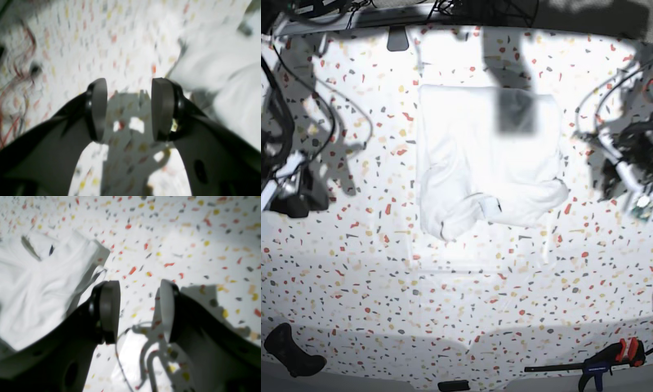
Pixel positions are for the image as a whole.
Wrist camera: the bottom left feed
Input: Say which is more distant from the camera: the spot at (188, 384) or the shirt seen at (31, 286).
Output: The shirt seen at (31, 286)
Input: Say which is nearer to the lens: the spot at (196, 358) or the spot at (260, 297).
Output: The spot at (196, 358)
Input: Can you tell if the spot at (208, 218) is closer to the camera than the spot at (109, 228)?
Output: Yes
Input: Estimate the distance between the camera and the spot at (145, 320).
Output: 10.5 in
